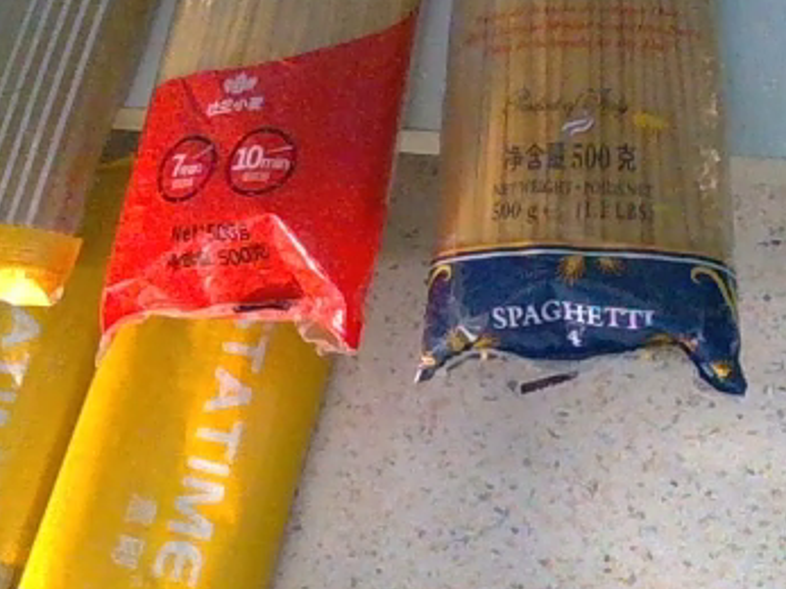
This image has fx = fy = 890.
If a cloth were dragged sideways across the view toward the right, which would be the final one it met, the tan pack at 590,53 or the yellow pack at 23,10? the tan pack
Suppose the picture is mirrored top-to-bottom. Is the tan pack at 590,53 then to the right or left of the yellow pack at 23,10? right
